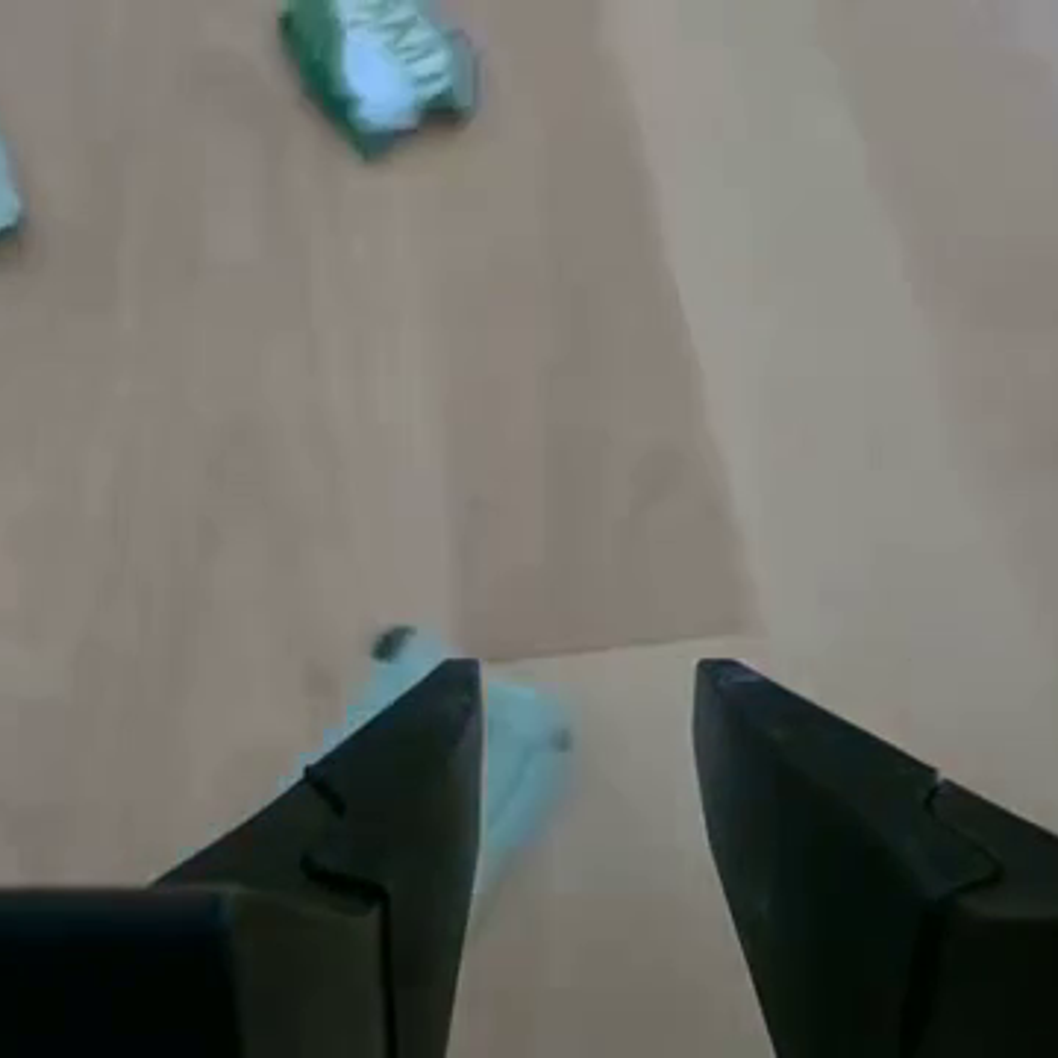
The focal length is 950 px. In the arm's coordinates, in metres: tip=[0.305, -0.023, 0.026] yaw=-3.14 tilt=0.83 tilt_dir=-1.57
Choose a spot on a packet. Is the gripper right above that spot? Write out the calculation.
Packet: pixel (512, 730)
Where the gripper would land: (564, 763)
Gap right in the picture: about -0.008 m
Gap up in the picture: about 0.005 m
Picture right, in the arm's axes = (cos(yaw), sin(yaw)) = (cos(-3.14), sin(-3.14)) = (-1.000, -0.002)
Picture up, in the arm's axes = (-sin(yaw), cos(yaw)) = (0.002, -1.000)
Move = gap right * picture right + gap up * picture up = -0.008 * (-1.000, -0.002) + 0.005 * (0.002, -1.000) = (0.008, -0.005) m
New position = tip + move = (0.305, -0.023) + (0.008, -0.005) = (0.313, -0.028) m
Length of the move = sqrt(0.008^2 + (-0.005)^2) = 0.009 m
Lined up (within 0.02 m)? 0.009 < 0.02, so yes
